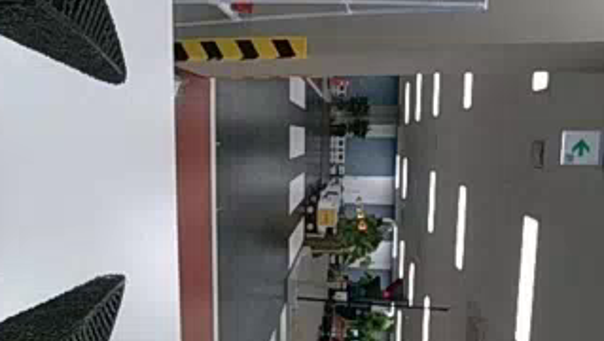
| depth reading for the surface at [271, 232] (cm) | 555 |
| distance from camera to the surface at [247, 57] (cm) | 211 |
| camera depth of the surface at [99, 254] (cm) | 42 |
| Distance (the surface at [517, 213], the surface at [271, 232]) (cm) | 295 |
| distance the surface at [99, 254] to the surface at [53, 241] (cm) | 6 |
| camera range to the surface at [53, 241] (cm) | 36 |
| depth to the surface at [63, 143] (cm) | 37 |
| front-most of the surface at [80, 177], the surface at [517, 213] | surface at [80, 177] |
